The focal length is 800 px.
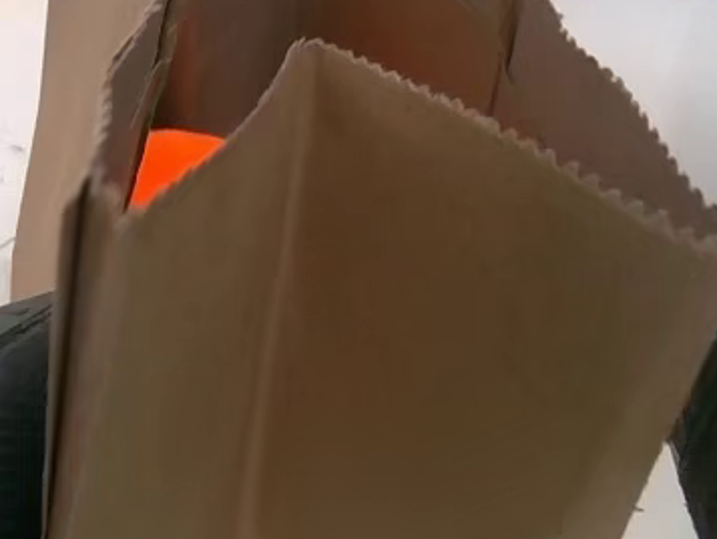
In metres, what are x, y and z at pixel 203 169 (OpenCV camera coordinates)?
(-0.014, -0.009, 0.071)

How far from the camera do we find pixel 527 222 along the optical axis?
0.251ft

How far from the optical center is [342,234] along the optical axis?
0.298ft

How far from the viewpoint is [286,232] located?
0.304 feet

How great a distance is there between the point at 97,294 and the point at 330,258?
0.038 metres

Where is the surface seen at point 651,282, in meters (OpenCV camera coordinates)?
(0.025, 0.001, 0.070)

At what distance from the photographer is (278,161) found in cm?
8.6

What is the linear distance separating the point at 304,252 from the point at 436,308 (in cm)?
1.8

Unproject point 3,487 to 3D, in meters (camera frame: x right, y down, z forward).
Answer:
(-0.030, 0.018, 0.065)

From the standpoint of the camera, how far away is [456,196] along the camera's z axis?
0.081 meters

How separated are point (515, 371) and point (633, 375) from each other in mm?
12

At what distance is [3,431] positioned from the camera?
65mm

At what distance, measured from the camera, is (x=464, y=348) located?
8.6cm

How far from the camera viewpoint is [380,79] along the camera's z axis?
3.17 inches

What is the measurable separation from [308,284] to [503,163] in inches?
1.19

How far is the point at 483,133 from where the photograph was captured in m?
0.076
